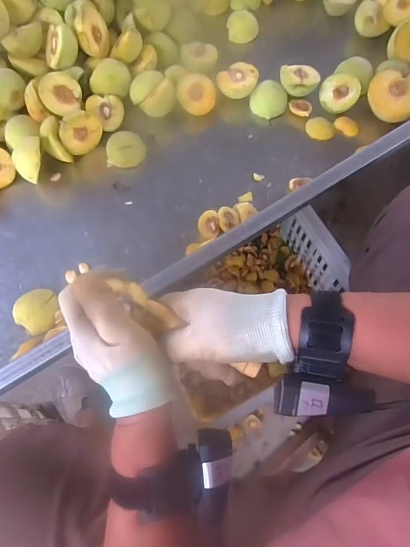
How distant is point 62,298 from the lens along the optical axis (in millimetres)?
295

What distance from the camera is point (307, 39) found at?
2.178 feet

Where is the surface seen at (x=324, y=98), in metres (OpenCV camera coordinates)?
(0.182, -0.267, 0.553)

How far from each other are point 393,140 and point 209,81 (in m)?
0.287

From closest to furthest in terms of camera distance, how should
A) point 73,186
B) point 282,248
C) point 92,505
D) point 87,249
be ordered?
point 92,505 → point 87,249 → point 73,186 → point 282,248

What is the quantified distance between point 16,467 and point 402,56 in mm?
755

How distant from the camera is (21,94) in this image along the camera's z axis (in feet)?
1.761

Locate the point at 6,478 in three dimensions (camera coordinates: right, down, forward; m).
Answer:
(-0.176, 0.181, 0.317)

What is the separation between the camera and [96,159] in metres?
0.560

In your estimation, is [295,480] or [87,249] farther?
[87,249]

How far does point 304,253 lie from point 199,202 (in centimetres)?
28.5

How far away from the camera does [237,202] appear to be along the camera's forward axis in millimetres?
511

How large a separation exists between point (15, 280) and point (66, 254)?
0.076 m

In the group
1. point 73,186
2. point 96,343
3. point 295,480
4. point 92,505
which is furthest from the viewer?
point 73,186

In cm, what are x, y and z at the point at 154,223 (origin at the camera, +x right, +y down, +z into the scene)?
(-7.0, -6.9, 50.6)

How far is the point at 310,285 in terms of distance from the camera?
0.733m

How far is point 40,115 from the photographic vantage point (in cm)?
53.0

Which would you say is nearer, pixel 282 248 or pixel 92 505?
pixel 92 505

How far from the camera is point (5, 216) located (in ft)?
1.751

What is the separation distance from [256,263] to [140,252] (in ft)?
1.053

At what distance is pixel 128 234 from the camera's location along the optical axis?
501 mm

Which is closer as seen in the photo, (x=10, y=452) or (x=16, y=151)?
(x=10, y=452)

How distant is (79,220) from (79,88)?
205mm
